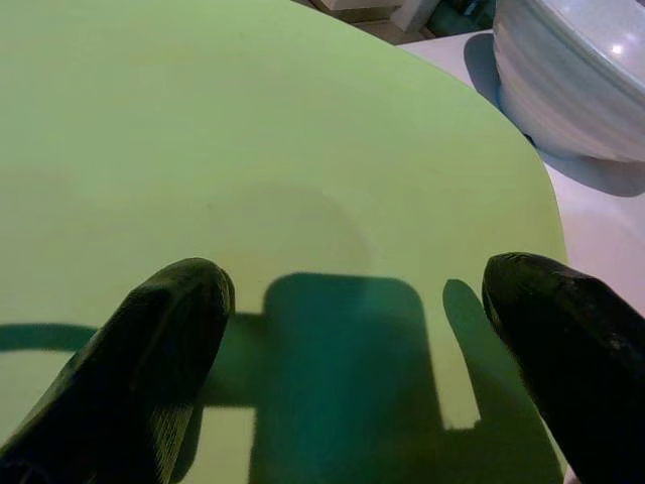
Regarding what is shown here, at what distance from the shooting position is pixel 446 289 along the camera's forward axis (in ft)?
0.406

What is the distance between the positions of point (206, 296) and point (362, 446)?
0.167 ft

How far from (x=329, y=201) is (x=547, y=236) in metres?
0.091

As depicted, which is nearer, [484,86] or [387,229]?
[387,229]

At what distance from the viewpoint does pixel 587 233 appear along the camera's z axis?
21.5cm

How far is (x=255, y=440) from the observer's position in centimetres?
8.9

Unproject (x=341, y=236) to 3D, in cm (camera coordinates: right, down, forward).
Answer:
(0.7, 0.0, 12.3)

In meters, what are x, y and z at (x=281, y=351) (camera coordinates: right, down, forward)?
(-0.009, 0.029, 0.102)

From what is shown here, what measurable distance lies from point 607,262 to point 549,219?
7.3 centimetres

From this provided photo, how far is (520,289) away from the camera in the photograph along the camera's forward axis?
8.6cm

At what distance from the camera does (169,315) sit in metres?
0.071

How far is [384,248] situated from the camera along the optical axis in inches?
4.94

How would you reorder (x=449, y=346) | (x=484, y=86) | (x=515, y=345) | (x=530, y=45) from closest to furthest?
(x=515, y=345) < (x=449, y=346) < (x=530, y=45) < (x=484, y=86)

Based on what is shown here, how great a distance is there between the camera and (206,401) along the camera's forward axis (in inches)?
3.58

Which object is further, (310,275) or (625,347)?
(310,275)

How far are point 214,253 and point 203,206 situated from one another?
1.5 centimetres

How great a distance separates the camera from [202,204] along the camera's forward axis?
115mm

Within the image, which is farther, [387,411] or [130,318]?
[387,411]

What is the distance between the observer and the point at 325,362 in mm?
103

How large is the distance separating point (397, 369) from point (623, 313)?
0.054 metres

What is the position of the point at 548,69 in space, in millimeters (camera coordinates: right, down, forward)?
(116, -83, 201)

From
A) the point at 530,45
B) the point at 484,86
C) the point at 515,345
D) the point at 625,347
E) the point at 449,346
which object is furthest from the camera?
the point at 484,86

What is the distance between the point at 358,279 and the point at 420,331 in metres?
0.023
